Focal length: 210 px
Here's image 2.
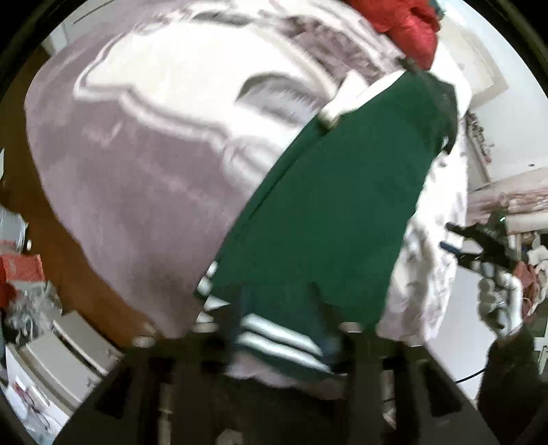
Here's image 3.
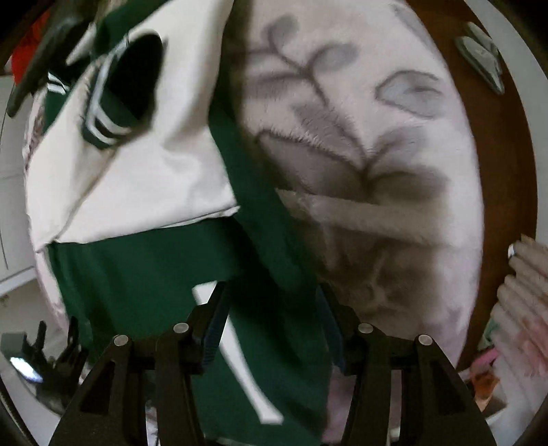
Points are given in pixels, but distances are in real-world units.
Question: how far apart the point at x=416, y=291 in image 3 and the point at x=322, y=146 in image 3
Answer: Around 4.5 inches.

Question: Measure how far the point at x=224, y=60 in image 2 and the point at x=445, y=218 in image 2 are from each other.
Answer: Around 25.6 inches.

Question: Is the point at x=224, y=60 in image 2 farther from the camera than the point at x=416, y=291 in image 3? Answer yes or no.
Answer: Yes.

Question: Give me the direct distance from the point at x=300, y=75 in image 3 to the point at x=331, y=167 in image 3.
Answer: Around 2.4 inches.

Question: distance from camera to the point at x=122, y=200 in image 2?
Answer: Around 8.8 inches.

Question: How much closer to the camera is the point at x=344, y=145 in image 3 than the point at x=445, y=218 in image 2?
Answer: 13.4 inches.

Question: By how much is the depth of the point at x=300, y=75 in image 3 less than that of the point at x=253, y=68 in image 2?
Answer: 8.1 inches.

